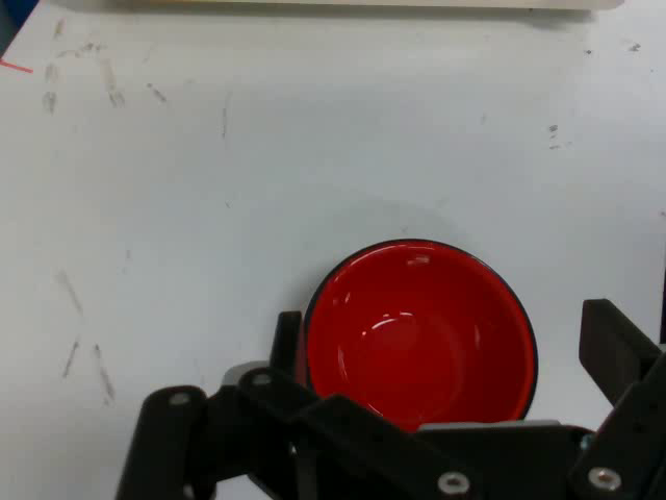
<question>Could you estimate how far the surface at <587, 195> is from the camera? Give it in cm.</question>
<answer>53.8</answer>
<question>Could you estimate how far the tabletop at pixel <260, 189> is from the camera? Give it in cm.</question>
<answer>53.0</answer>
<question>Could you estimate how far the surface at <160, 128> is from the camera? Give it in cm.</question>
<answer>55.2</answer>
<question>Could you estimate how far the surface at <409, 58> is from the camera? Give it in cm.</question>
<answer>59.7</answer>
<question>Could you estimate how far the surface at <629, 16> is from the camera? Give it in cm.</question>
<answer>63.0</answer>
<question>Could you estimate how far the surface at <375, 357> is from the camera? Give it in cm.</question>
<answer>45.4</answer>
